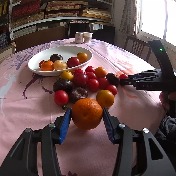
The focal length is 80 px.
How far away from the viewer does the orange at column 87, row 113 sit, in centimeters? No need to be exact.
I'd say 10 centimeters.
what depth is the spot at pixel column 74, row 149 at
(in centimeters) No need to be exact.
Roughly 10 centimeters from the viewpoint.
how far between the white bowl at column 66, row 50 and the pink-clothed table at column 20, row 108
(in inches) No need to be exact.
It comes to 13 inches.
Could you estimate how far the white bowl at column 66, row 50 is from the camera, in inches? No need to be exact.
About 15 inches.
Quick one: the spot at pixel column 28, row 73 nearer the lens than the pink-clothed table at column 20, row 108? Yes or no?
No
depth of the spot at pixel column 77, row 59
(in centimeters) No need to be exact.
About 25 centimeters from the camera.
